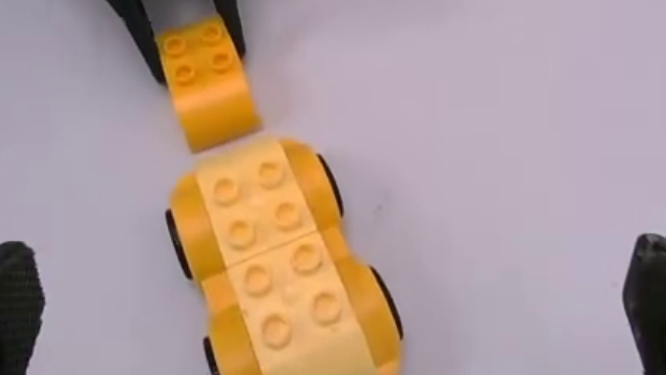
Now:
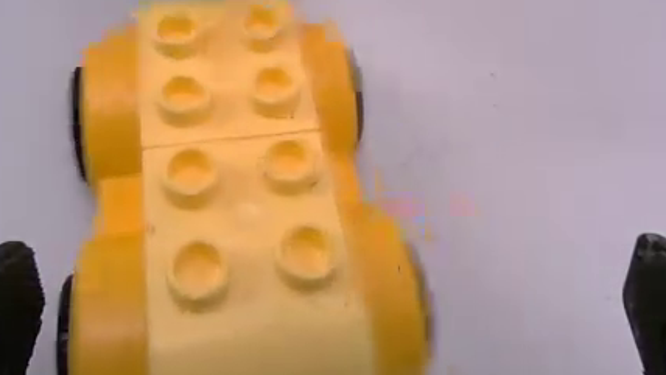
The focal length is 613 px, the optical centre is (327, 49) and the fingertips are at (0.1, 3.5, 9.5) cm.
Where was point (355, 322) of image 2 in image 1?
[356, 333]
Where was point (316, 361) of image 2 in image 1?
[341, 357]
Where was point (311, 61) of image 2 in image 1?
[301, 178]
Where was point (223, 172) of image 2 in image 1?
[272, 273]
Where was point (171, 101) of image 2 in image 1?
[234, 237]
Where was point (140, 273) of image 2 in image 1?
[246, 335]
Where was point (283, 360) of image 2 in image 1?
[326, 361]
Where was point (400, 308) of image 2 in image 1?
[378, 317]
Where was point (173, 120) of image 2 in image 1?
[238, 248]
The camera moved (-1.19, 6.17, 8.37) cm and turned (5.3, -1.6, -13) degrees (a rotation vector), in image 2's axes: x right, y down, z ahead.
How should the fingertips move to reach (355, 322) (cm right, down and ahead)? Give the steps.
Match in image 1: (356, 333)
Lens distortion: small
Corrected for the turn = (356, 333) rotated by (-5.3, 1.6, 13) degrees = (300, 406)
Disparity in y = 406 - 322 = 84 px
Pixels from centre = 406 - 49 = 357 px
Depth = (focal length × move down - pixels from centre × move ahead) / disparity = (613 × 6.17 - 357 × 8.37) / 84 = (3782.21 - 2988.09) / 84 = 794.12 / 84 = 9.5 cm
Right of the camera = (x - centre x) × depth / focal length = (355 - 327) × 9.5 / 613 = 0.4 cm
Down from the camera = (y - centre y) × depth / focal length = (322 - 49) × 9.5 / 613 = 4.2 cm
Offset = (right, down, depth) - fingertips = (0.4, 4.2, 9.5) - (0.1, 3.5, 9.5) = (0.3, 0.7, 0.0) cm
Between the fingers? yes
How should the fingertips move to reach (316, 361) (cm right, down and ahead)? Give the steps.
Match in image 1: (341, 357)
Lens distortion: small
Corrected for the turn = (341, 357) rotated by (-5.3, 1.6, 13) degrees = (279, 428)
Disparity in y = 428 - 361 = 67 px
Pixels from centre = 428 - 49 = 379 px
Depth = (focal length × move down - pixels from centre × move ahead) / disparity = (613 × 6.17 - 379 × 8.37) / 67 = (3782.21 - 3172.23) / 67 = 609.98 / 67 = 9.1 cm
Right of the camera = (x - centre x) × depth / focal length = (316 - 327) × 9.1 / 613 = -0.2 cm
Down from the camera = (y - centre y) × depth / focal length = (361 - 49) × 9.1 / 613 = 4.6 cm
Offset = (right, down, depth) - fingertips = (-0.2, 4.6, 9.1) - (0.1, 3.5, 9.5) = (-0.3, 1.1, -0.4) cm
Between the fingers? yes
